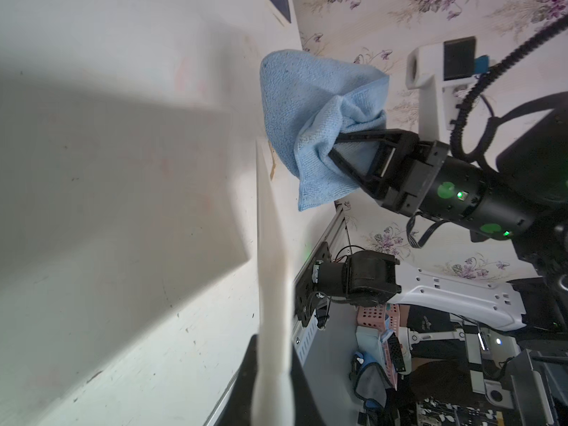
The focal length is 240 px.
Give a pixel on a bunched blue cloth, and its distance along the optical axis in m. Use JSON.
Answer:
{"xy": [304, 110], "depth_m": 0.243}

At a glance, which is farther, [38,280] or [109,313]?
[109,313]

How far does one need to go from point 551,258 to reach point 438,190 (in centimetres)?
12.1

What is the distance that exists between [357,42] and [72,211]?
70.4 centimetres

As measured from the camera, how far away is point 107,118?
179mm

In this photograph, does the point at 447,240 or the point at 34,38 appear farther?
the point at 447,240

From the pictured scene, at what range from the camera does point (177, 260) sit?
0.732ft

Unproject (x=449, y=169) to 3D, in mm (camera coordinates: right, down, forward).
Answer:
(157, -39, 236)

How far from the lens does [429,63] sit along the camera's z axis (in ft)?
0.752

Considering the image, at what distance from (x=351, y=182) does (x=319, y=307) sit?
1.041 feet

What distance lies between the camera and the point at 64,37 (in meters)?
0.158

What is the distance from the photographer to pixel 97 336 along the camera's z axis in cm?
16.0

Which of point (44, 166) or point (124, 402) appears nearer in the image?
point (44, 166)

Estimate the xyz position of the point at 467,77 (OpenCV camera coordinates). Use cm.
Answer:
(16.6, -11.5, 22.4)

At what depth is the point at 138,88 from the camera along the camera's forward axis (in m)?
0.204

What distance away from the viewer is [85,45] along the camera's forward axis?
0.556 ft

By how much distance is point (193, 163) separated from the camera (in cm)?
25.0

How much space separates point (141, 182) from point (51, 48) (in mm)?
98
